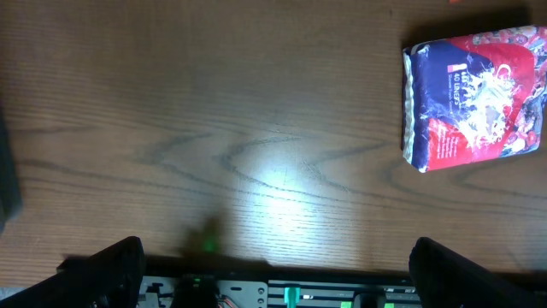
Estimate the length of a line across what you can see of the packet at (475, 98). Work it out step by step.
True span ~ 14.0 cm
Endpoints: (465, 36), (486, 160)
Span in pixels = sqrt((486 - 465)**2 + (160 - 36)**2) = 126 px
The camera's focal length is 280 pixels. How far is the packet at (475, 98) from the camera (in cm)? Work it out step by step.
Depth = focal length * true span / span in pixels = 280 * 14.0 / 126 = 31.1 cm
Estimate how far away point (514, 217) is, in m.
0.384
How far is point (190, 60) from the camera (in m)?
0.310
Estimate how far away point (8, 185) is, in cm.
35.2
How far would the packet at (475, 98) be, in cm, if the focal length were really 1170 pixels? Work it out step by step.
Depth = focal length * true span / span in pixels = 1170 * 14.0 / 126 = 130.0 cm
